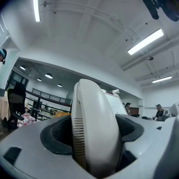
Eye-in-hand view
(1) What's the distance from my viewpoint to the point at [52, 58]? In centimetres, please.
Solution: 162.4 centimetres
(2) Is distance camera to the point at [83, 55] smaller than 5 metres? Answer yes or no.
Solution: yes
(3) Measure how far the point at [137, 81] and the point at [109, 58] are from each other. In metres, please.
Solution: 2.717 metres
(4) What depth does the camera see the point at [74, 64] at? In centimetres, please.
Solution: 185.6 centimetres
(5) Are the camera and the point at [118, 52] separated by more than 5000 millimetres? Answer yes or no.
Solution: no
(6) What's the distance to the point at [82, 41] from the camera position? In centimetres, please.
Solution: 194.3 centimetres
